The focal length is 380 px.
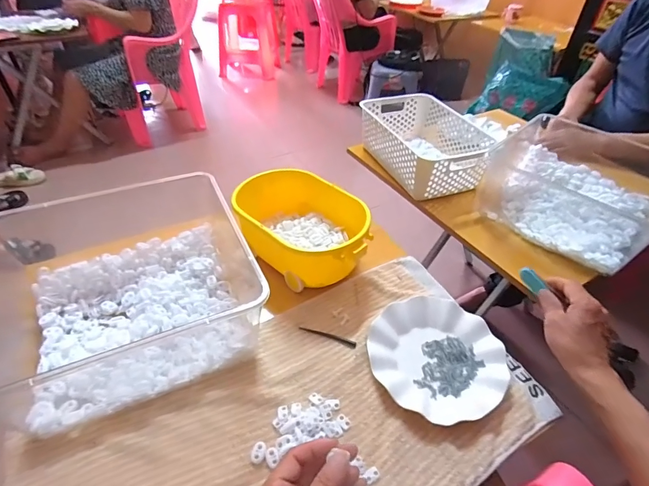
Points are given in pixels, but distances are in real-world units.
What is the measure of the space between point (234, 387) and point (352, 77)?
2.35 m

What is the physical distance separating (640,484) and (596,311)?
0.603ft

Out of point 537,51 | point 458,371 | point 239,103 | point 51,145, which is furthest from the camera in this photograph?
point 239,103

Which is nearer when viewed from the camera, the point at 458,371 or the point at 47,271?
the point at 458,371

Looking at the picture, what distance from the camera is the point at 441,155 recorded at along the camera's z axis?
946 millimetres

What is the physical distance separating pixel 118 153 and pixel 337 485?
2.27 meters

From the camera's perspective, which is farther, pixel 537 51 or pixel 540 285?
pixel 537 51

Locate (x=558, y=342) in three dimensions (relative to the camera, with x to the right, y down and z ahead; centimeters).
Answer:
(29.5, 12.5, 47.3)

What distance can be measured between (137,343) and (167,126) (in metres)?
2.31

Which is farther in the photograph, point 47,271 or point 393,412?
point 47,271

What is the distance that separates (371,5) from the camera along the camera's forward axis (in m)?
2.17

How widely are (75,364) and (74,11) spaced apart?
6.374ft

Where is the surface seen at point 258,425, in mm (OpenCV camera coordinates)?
(-78, 217, 454)

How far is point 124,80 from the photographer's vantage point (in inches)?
71.51

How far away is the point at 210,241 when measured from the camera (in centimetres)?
63.0

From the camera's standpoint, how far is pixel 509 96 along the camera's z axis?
1.43 metres

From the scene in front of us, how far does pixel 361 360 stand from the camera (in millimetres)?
521

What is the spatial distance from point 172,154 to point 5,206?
2.602 feet

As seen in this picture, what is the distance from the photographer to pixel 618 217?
0.72 meters

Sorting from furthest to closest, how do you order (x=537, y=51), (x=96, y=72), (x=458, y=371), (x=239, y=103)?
(x=239, y=103)
(x=96, y=72)
(x=537, y=51)
(x=458, y=371)

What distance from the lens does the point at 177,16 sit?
2.04m

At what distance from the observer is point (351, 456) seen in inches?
14.00

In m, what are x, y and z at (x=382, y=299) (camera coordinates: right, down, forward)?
(0.093, 0.090, 0.607)
